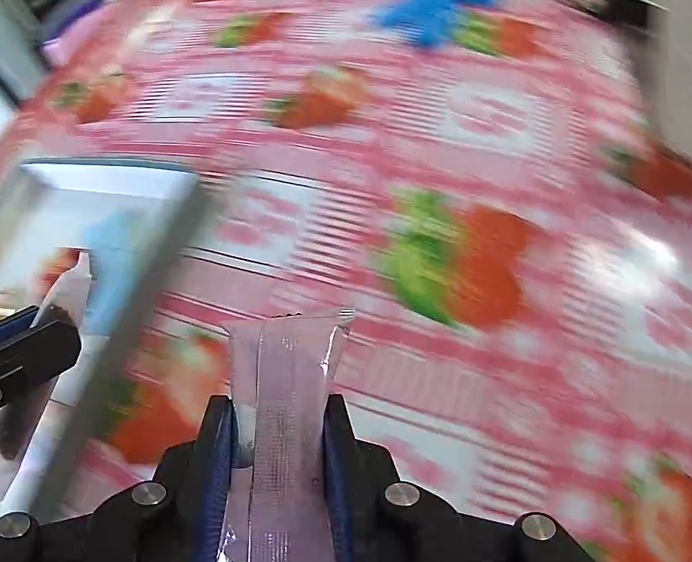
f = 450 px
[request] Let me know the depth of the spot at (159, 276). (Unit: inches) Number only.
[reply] 9.3
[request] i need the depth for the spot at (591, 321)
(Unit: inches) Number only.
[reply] 7.8
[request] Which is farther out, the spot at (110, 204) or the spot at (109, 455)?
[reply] spot at (110, 204)
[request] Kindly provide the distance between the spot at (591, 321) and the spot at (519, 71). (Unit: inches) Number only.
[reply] 8.1
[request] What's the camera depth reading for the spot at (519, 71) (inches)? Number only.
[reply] 11.8
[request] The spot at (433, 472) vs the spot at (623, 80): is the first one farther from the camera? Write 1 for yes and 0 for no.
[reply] 0
